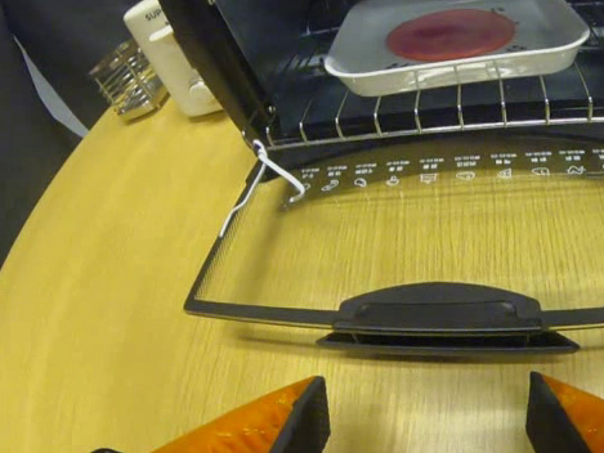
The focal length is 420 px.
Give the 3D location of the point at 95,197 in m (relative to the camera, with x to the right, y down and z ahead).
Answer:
(-0.234, -0.035, 0.431)

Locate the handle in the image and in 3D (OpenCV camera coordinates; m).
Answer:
(443, 312), at (0.051, 0.037, 0.146)

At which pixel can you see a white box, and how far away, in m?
[160, 53], 0.349 m

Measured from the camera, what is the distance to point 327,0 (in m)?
0.334

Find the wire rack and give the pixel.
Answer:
[450, 108]

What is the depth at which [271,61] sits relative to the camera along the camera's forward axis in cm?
25.6

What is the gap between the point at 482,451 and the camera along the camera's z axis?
0.467 ft

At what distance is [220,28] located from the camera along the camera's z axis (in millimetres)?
205

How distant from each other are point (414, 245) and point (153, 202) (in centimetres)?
24.4

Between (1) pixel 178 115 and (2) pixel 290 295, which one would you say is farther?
(1) pixel 178 115

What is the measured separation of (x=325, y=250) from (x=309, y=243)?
1.2 cm

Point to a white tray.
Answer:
(370, 67)

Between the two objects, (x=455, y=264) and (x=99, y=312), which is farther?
(x=99, y=312)

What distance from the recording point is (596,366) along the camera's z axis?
0.141 meters

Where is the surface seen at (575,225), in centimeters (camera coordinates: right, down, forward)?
(13.7, 0.0, 18.2)

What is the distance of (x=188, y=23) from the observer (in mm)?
197

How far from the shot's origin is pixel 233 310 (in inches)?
7.32

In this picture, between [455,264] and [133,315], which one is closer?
[455,264]

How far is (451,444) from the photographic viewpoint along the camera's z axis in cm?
15.0

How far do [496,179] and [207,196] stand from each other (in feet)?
0.707

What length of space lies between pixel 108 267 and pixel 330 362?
0.230 m
